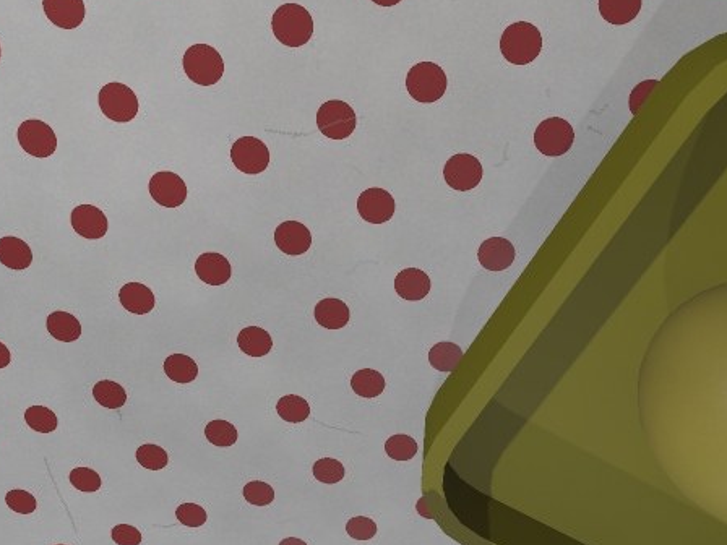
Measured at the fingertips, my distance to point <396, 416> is 11.3 centimeters.
